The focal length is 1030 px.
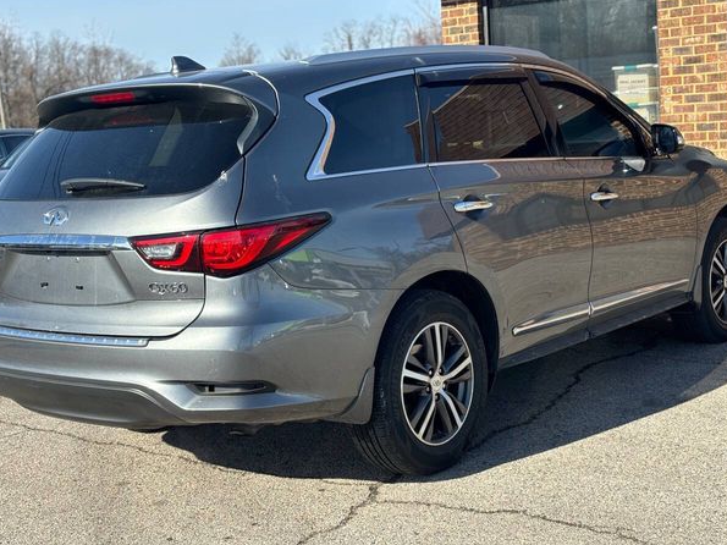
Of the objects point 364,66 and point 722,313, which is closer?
point 364,66

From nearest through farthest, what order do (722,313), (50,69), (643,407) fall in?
(643,407) → (722,313) → (50,69)

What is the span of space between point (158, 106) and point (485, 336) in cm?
182

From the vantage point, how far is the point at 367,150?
4308mm

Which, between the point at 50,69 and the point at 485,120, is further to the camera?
the point at 50,69

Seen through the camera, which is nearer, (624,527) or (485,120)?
(624,527)

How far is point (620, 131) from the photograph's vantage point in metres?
5.74

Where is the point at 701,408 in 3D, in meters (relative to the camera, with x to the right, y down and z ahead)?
(1.71, 0.69, 5.18)

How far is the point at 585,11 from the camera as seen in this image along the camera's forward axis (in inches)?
448

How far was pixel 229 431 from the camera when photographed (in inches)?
184

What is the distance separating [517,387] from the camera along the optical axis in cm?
578

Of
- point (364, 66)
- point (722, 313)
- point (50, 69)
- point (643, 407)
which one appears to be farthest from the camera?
point (50, 69)

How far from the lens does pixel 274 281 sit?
150 inches

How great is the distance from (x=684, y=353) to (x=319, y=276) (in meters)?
3.28

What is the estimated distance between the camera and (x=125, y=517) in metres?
4.17

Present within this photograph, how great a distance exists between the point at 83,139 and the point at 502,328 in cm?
205

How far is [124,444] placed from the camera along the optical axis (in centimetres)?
511

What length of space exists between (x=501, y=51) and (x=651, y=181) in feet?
3.94

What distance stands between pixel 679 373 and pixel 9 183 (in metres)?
3.77

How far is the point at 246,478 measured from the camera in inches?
179

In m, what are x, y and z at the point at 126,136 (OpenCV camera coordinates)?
(-0.97, -0.56, 4.22)

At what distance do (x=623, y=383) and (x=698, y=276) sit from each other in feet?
3.05

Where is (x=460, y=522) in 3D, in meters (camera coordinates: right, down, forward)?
(0.37, 0.96, 3.93)
